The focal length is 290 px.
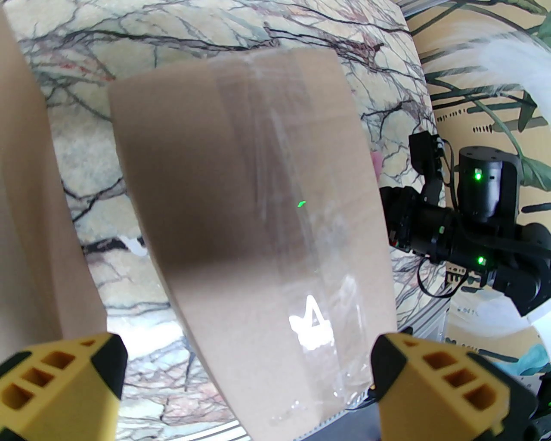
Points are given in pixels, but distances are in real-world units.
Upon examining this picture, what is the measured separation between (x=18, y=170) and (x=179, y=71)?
9.6 cm

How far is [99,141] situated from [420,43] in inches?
28.87

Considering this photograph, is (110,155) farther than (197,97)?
Yes

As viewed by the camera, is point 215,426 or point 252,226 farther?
point 215,426

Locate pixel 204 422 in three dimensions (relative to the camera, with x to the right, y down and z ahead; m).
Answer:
(-0.059, 0.274, 0.292)

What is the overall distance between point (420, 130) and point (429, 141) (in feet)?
0.79

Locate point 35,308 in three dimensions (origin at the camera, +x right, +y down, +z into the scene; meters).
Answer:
(-0.088, 0.040, 0.087)

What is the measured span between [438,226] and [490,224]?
6.5 centimetres

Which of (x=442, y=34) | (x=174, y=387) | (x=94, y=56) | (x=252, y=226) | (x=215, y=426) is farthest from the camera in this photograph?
(x=442, y=34)

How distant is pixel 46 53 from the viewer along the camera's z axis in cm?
20.1

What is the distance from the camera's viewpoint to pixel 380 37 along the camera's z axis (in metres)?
0.43

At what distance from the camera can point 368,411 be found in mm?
445

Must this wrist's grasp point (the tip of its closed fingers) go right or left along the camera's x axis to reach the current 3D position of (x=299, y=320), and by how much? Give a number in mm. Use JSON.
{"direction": "right", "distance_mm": 31}

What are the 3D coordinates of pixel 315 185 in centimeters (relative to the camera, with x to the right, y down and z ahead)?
(3.2, -1.3, 14.1)

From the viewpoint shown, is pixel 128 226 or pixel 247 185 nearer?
pixel 247 185

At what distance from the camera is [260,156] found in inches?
5.00

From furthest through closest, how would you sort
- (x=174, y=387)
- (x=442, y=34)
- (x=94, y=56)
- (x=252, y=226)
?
1. (x=442, y=34)
2. (x=174, y=387)
3. (x=94, y=56)
4. (x=252, y=226)

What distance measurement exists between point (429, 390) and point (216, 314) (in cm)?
9.3

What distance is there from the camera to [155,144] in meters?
0.11

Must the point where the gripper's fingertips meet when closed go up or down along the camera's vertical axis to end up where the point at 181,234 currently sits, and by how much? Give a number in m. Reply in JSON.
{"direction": "up", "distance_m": 0.037}

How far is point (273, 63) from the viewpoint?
128 millimetres

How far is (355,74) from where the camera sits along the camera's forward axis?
15.27 inches

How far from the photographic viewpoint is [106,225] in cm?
24.6

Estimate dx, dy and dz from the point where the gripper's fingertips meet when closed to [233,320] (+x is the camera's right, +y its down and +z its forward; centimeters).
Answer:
(-0.2, 0.4, 3.3)

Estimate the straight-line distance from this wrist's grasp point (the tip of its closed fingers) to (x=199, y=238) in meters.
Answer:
0.05

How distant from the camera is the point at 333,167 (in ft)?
0.48

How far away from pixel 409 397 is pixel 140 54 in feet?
1.09
